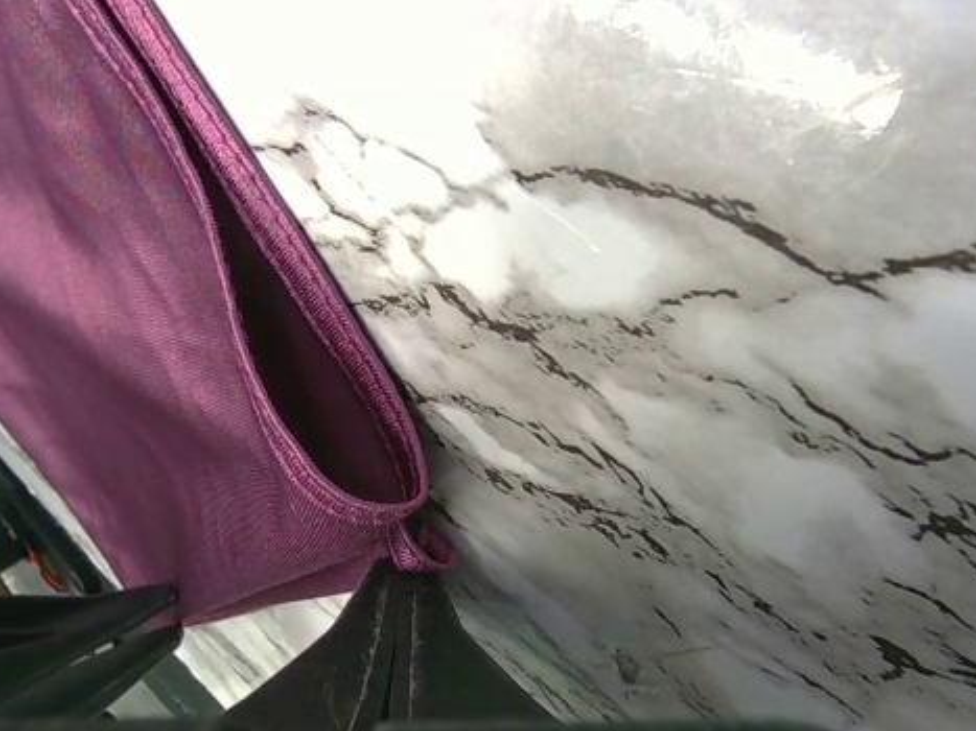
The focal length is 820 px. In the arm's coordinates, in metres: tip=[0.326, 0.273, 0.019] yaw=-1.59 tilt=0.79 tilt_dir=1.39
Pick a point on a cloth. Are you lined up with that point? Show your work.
Cloth: at (5, 130)
Spot straight below the gripper: (409, 576)
Offset right in the image ≈ -0.115 m
Offset up in the image ≈ 0.053 m
Image right, in the arm's axes = (cos(yaw), sin(yaw)) = (cos(-1.59), sin(-1.59)) = (-0.019, -1.000)
Image up, in the arm's axes = (-sin(yaw), cos(yaw)) = (1.000, -0.019)
Move = offset right × image right + offset up × image up = -0.115 × (-0.019, -1.000) + 0.053 × (1.000, -0.019) = (0.055, 0.114) m
Target = tip + move = (0.326, 0.273) + (0.055, 0.114) = (0.381, 0.387) m
Distance to move = √(0.055² + 0.114²) = 0.127 m
Lined up (within 0.02 m)? 0.127 ≥ 0.02, so no
